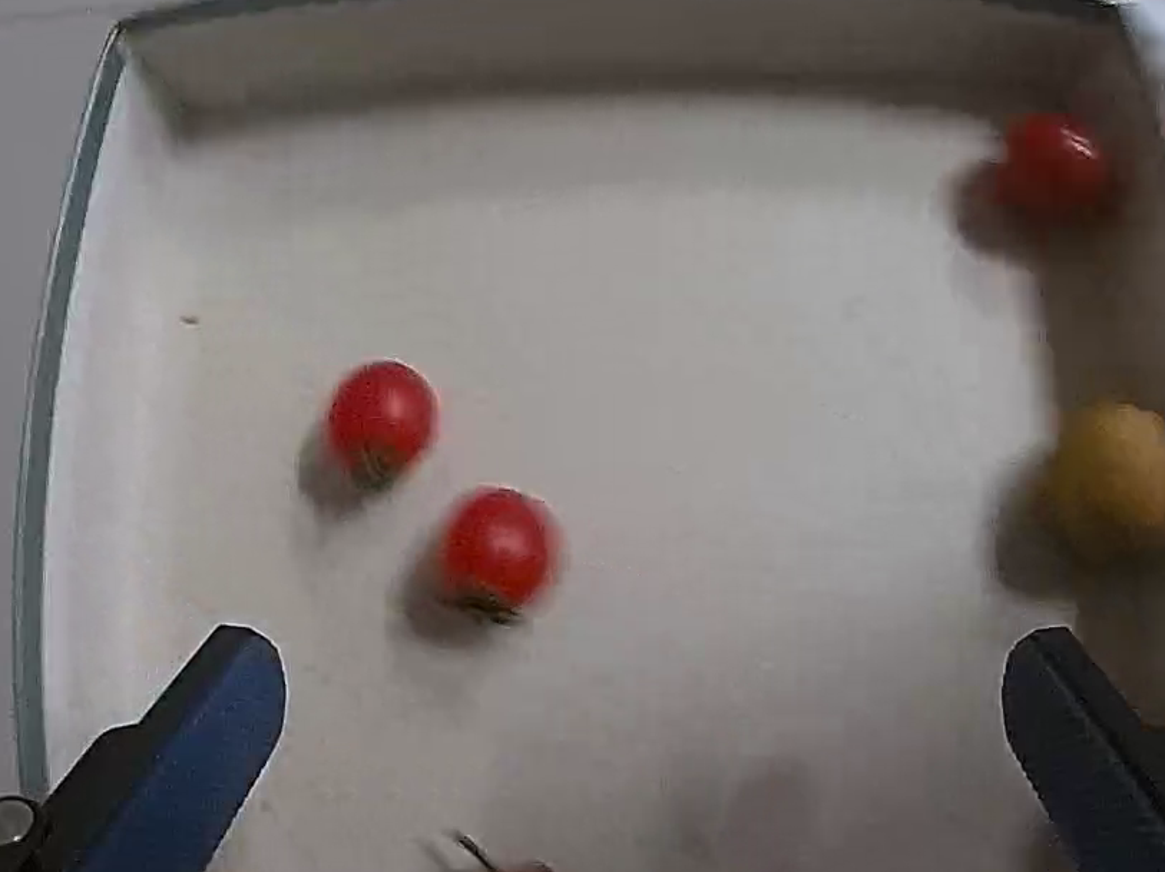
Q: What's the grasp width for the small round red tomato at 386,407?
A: 0.020 meters.
